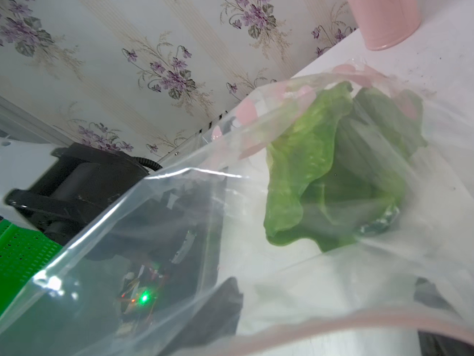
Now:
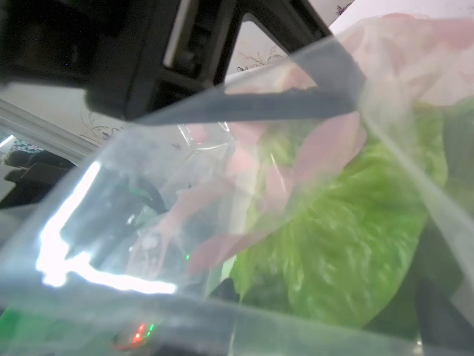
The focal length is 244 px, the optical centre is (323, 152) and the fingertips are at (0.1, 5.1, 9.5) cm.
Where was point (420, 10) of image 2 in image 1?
[375, 64]
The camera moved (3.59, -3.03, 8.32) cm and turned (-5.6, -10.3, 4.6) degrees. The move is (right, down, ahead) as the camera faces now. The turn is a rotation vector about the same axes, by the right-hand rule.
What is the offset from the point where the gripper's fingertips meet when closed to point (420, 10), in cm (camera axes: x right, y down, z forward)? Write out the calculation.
Match in image 1: (375, 64)
Lens distortion: small
Corrected for the turn = (375, 64) rotated by (5.6, 10.3, -4.6) degrees = (417, 24)
Disparity in y = 24 - 10 = 14 px
Pixels from centre = 24 - 152 = -128 px
Depth = (focal length * move down - pixels from centre * move ahead) / disparity = (244 * (-3.03) - (-128) * 8.32) / 14 = (-739.32 - (-1064.96)) / 14 = 325.64 / 14 = 23.3 cm
Right of the camera: about 9.3 cm
Down from the camera: about -12.6 cm
From the fingertips = (right, down, depth) - fingertips = (9.3, -12.6, 23.3) - (0.1, 5.1, 9.5) = (9.2, -17.7, 13.8) cm
Would the fingertips close on that exact spot? no
